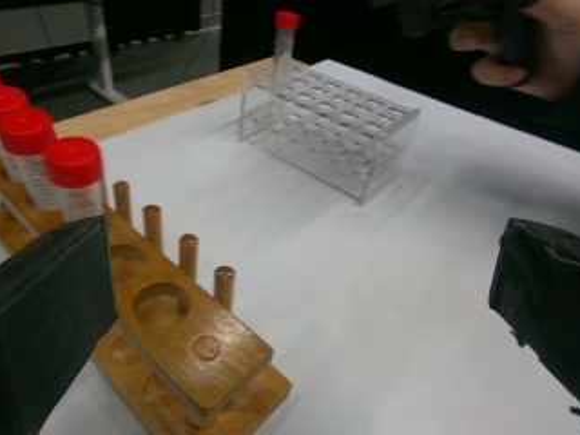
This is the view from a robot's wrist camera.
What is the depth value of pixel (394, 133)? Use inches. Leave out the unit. 14
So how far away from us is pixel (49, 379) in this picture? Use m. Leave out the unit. 0.06
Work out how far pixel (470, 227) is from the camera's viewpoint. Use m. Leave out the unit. 0.37
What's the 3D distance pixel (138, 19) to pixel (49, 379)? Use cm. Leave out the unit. 252
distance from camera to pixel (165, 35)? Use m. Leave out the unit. 2.35
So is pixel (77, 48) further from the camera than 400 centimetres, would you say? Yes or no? No.
